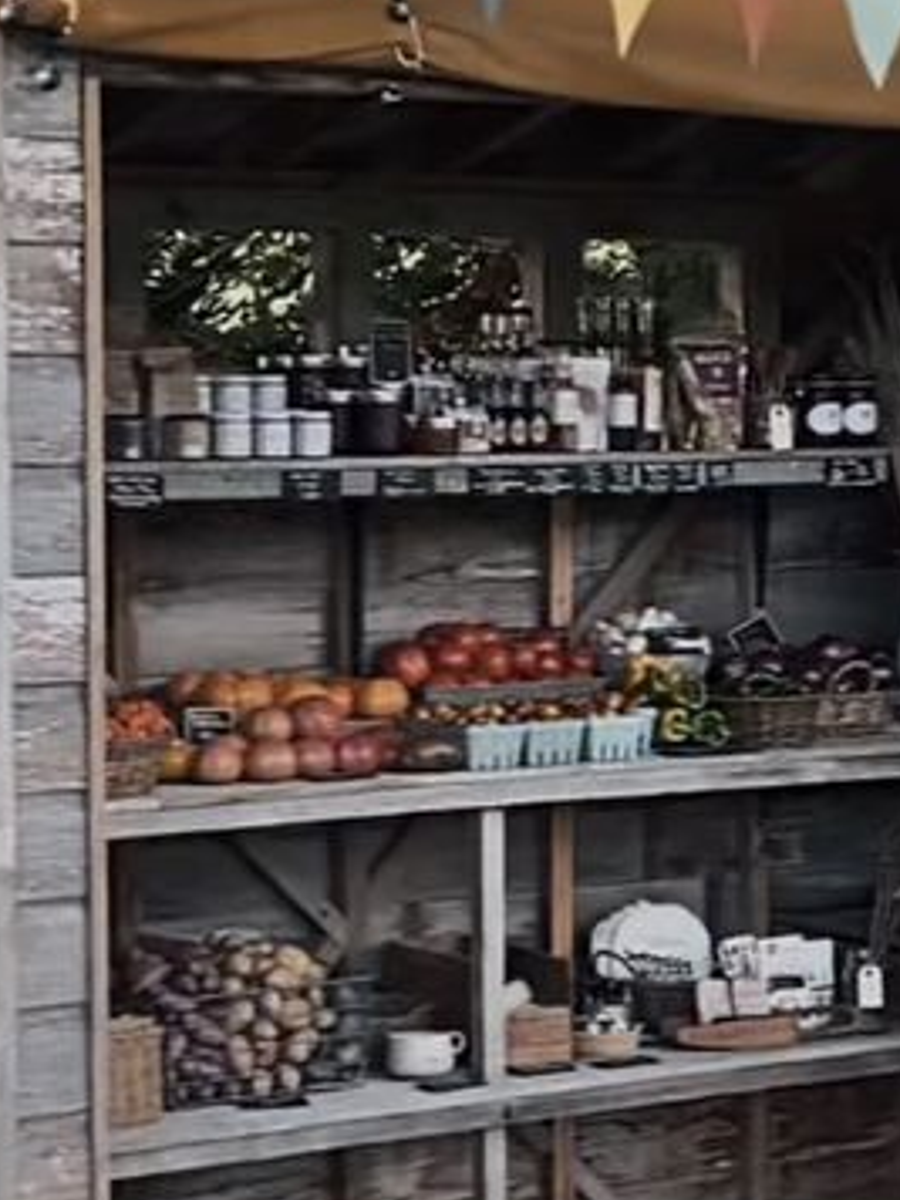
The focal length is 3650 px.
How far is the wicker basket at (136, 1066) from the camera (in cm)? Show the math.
Endpoints: (136, 1015), (136, 1129)
Actual size ≈ 19.8 cm
Size in pixels = 1129 - 1015 = 114 px
Depth = focal length * actual size / size in pixels = 3650 * 19.8 / 114 = 633.9 cm
